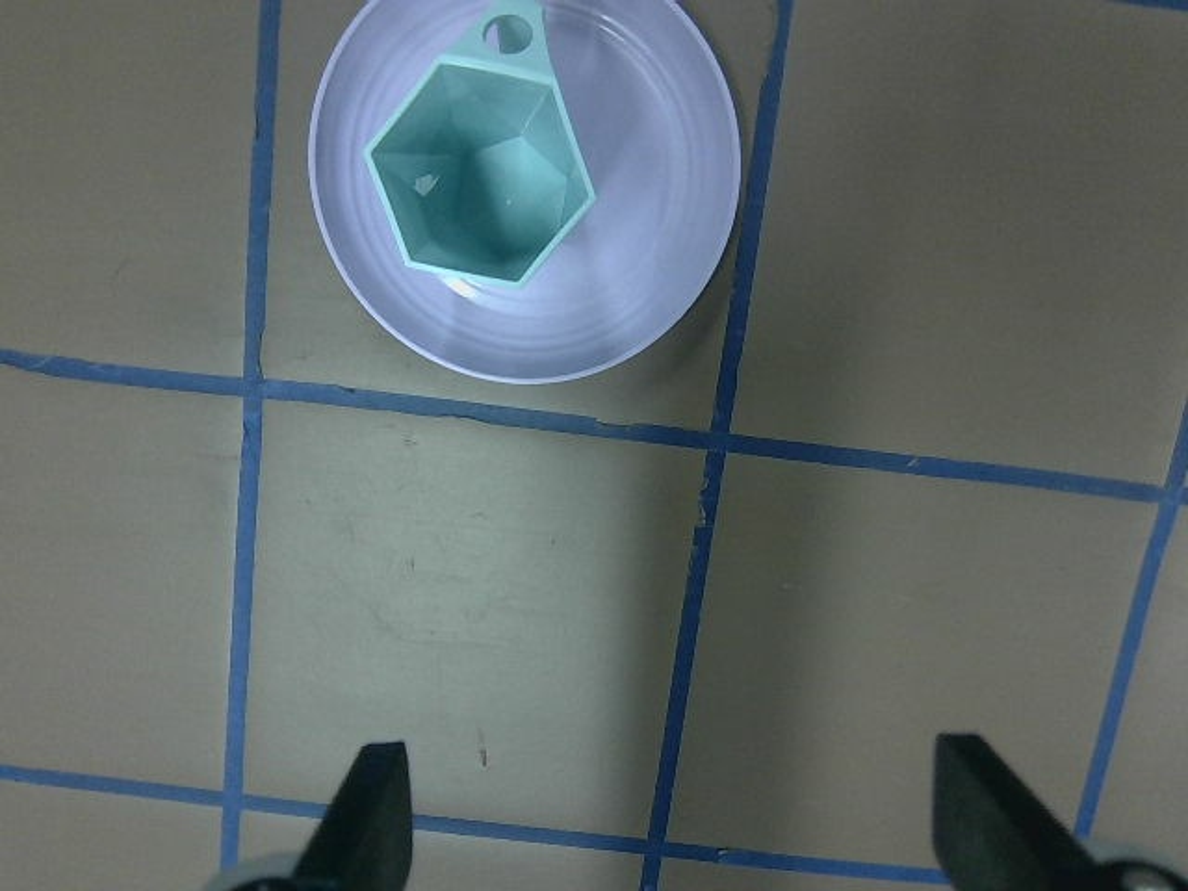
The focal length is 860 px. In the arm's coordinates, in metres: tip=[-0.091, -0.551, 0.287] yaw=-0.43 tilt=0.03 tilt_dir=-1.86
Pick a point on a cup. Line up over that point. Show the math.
Cup: at (481, 175)
Going straight down, the gripper lands at: (624, 478)
Error right in the picture ≈ -0.067 m
Error up in the picture ≈ 0.154 m
Picture right, in the arm's axes = (cos(yaw), sin(yaw)) = (cos(-0.43), sin(-0.43)) = (0.909, -0.417)
Picture up, in the arm's axes = (-sin(yaw), cos(yaw)) = (0.417, 0.909)
Move = error right × picture right + error up × picture up = -0.067 × (0.909, -0.417) + 0.154 × (0.417, 0.909) = (0.003, 0.168) m
Goal = tip + move = (-0.091, -0.551) + (0.003, 0.168) = (-0.088, -0.383) m
Distance to move = √(0.003² + 0.168²) = 0.168 m
Lined up to begin with (within 0.02 m)? 0.168 ≥ 0.02, so no
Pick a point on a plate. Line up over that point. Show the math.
Plate: at (643, 244)
Going straight down, the gripper lands at: (624, 478)
Error right in the picture ≈ 0.011 m
Error up in the picture ≈ 0.120 m
Picture right, in the arm's axes = (cos(yaw), sin(yaw)) = (cos(-0.43), sin(-0.43)) = (0.909, -0.417)
Picture up, in the arm's axes = (-sin(yaw), cos(yaw)) = (0.417, 0.909)
Move = error right × picture right + error up × picture up = 0.011 × (0.909, -0.417) + 0.120 × (0.417, 0.909) = (0.060, 0.104) m
Goal = tip + move = (-0.091, -0.551) + (0.060, 0.104) = (-0.031, -0.447) m
Distance to move = √(0.060² + 0.104²) = 0.120 m
Lined up to begin with (within 0.02 m)? 0.120 ≥ 0.02, so no
